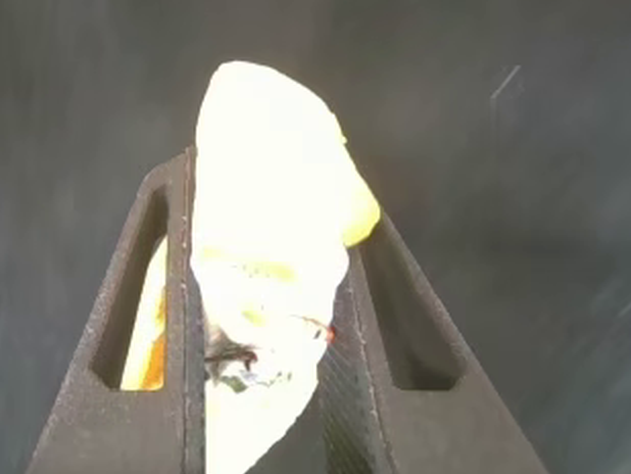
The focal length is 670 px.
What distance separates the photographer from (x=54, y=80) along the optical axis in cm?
17.5

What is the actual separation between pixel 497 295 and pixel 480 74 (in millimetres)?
72

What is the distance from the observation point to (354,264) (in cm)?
9.7

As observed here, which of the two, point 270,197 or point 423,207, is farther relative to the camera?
point 423,207

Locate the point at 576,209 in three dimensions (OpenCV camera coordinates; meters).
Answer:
(0.079, -0.009, 0.222)

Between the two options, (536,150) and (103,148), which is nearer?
(103,148)

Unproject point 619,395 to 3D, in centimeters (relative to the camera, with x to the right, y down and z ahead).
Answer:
(10.3, 5.4, 25.1)

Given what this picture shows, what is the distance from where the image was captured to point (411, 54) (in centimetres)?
19.4

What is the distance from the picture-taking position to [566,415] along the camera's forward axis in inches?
9.84

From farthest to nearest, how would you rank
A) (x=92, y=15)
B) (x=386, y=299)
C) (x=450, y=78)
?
1. (x=450, y=78)
2. (x=92, y=15)
3. (x=386, y=299)

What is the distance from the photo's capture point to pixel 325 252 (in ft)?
0.308

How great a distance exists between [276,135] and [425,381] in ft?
0.131

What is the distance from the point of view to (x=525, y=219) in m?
0.220

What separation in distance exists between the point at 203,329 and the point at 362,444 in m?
0.025

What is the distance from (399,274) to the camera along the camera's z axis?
0.098 meters

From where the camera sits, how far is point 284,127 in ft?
0.331

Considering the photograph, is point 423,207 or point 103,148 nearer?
point 103,148

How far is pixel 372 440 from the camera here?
0.080 metres

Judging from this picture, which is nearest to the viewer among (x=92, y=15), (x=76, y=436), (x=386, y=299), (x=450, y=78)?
(x=76, y=436)

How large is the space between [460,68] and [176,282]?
0.135 metres

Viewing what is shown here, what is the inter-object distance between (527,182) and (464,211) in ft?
0.068

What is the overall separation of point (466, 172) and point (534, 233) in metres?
0.031

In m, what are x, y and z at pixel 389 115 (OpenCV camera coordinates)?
(0.021, -0.036, 0.199)
